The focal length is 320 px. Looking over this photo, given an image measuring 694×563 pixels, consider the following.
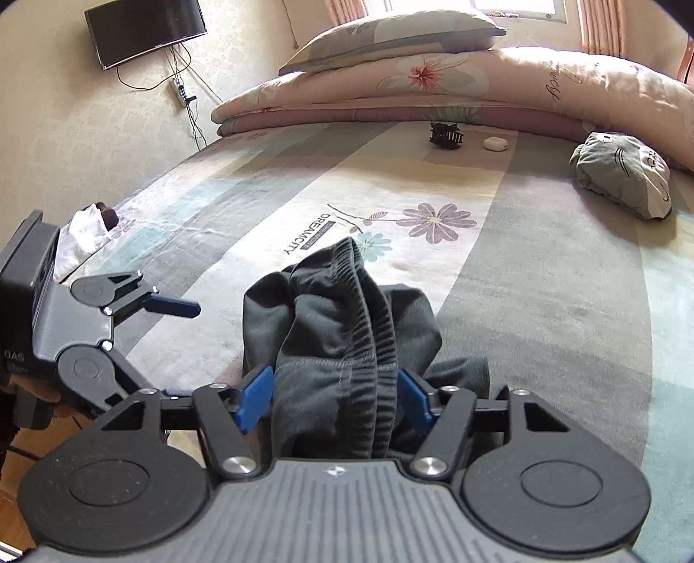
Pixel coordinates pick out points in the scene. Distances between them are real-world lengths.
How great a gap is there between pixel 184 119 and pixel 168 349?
181.3 centimetres

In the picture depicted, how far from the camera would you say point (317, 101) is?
2.964 ft

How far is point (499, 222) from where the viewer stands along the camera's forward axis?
1.298 feet

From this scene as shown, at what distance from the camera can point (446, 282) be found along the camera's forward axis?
345 mm

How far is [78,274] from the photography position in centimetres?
67.2

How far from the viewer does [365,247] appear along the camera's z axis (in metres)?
0.429

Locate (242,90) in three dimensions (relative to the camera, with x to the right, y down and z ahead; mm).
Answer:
(-647, -1434, 1828)

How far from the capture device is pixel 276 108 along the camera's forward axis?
1029mm

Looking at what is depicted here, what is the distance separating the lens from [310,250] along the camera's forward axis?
45.0 centimetres

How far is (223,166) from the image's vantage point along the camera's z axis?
2.891 feet

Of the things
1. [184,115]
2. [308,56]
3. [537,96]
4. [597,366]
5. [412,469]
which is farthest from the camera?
[184,115]

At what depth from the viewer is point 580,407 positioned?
20.2cm

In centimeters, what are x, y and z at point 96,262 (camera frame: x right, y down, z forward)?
(-62.9, -9.5, 67.5)

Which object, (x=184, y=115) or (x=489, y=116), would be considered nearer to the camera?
(x=489, y=116)

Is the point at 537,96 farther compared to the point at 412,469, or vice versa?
the point at 537,96

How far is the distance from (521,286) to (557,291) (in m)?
0.044

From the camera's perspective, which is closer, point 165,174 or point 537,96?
point 537,96

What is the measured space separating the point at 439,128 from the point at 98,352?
706 millimetres

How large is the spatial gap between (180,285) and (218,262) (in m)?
0.072

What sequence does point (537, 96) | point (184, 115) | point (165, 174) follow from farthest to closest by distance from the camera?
1. point (184, 115)
2. point (165, 174)
3. point (537, 96)

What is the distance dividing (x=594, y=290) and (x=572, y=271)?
0.038 meters

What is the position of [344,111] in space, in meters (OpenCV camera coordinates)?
(0.024, -0.578, 0.880)

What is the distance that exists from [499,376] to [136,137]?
1.954m
